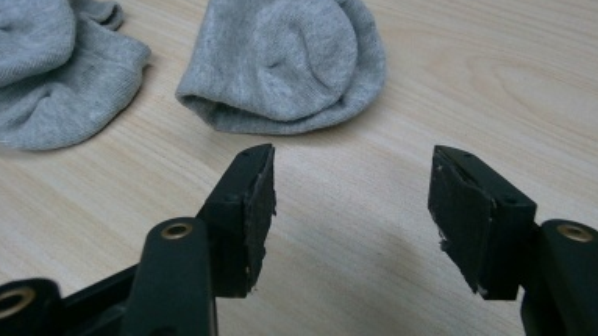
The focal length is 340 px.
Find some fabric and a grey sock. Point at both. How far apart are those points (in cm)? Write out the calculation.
Fabric: at (66, 64), depth ≈ 15.6 cm
Grey sock: at (284, 74), depth ≈ 14.3 cm
Difference across the image ≈ 10.3 cm
Depth difference = 15.6 - 14.3 = 1.3 cm
Straight-line distance = √(difference across the image² + depth difference²) = √(10.3² + 1.3²) = 10.4 cm
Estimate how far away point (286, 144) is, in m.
0.142
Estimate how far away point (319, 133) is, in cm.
14.5
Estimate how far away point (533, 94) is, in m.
0.159
